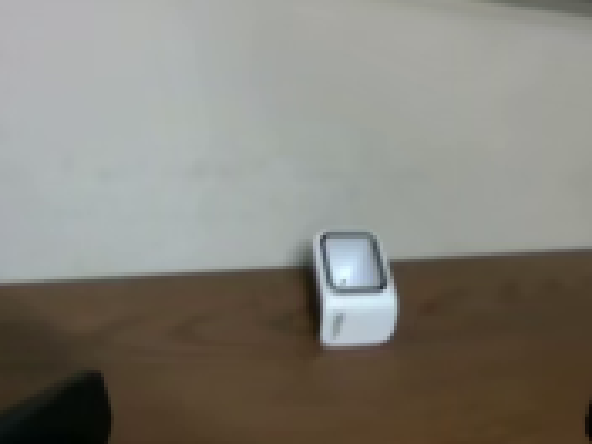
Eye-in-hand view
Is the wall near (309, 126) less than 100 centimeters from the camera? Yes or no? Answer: yes
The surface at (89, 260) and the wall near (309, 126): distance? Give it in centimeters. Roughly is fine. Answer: 30
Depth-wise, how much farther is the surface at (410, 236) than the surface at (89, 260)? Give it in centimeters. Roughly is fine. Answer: 9
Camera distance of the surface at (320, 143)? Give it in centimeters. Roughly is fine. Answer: 59
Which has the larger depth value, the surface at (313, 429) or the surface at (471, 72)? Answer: surface at (471, 72)
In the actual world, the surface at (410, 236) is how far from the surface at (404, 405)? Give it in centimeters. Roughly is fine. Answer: 26
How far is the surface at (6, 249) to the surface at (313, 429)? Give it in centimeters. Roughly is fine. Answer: 38
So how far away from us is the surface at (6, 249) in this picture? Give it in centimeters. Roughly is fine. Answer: 58
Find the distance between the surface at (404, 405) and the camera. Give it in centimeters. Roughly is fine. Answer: 51
